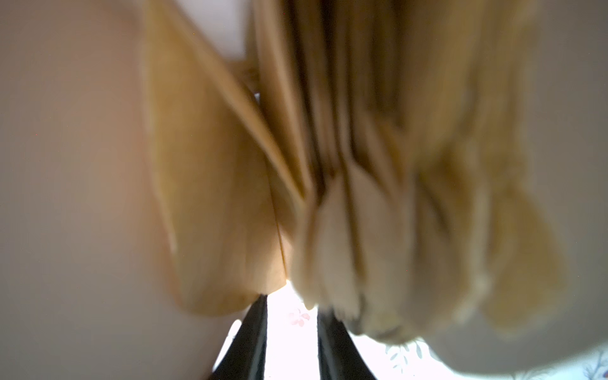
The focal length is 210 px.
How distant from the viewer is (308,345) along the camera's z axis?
5.56 inches

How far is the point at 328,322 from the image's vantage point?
81mm

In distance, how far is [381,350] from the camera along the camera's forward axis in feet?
0.462

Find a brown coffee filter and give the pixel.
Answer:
[214,214]

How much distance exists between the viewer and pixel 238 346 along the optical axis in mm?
65

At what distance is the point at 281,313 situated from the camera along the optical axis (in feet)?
0.451

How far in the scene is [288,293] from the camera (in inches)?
5.31

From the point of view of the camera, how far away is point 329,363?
0.070 m
